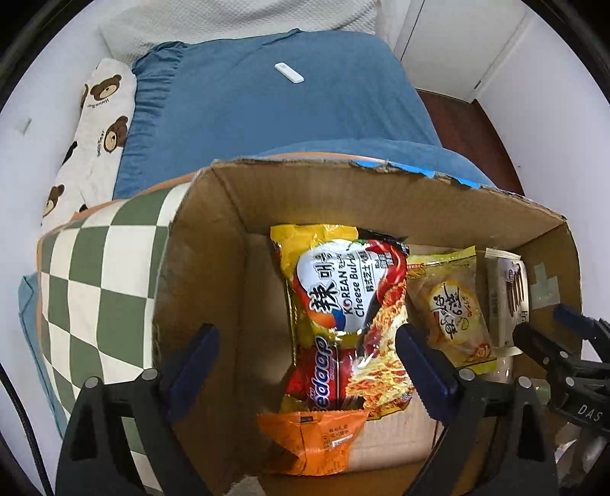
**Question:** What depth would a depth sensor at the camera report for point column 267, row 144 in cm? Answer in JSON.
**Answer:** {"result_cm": 62.9}

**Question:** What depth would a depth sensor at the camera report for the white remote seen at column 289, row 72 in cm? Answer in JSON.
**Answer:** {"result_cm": 69.1}

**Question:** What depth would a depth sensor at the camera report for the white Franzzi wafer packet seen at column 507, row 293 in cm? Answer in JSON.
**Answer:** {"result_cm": 16.9}

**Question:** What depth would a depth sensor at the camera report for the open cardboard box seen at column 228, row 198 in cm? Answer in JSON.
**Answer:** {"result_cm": 14.9}

